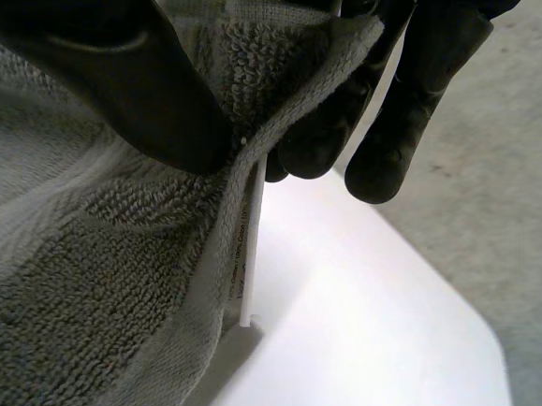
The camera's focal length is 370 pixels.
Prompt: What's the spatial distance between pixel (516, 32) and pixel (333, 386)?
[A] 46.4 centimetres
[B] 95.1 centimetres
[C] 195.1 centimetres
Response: [A]

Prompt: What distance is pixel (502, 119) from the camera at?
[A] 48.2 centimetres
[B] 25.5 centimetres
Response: [A]

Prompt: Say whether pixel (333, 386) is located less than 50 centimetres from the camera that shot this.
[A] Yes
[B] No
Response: [A]

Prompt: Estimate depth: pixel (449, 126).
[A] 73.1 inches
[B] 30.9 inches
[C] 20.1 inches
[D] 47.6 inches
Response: [C]

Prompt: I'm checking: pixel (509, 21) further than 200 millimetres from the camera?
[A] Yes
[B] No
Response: [A]

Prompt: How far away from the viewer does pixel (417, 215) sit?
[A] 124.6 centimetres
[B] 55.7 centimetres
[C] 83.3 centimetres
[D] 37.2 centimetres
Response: [B]

